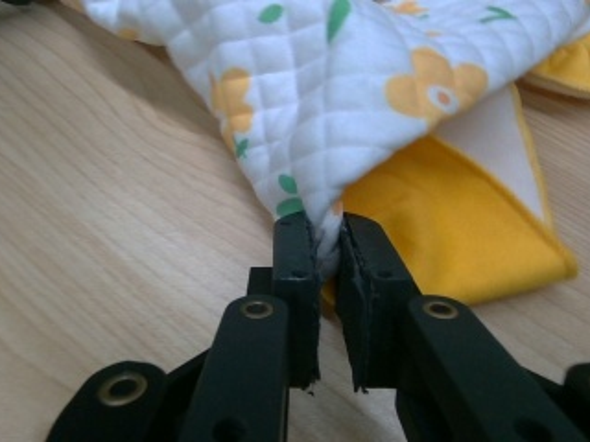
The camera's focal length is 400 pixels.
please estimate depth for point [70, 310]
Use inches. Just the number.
4.5
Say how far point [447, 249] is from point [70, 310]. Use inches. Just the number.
4.1
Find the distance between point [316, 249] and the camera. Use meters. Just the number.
0.096
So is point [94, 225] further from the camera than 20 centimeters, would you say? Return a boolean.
False
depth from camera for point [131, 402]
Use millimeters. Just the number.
54
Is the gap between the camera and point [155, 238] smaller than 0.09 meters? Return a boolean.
False
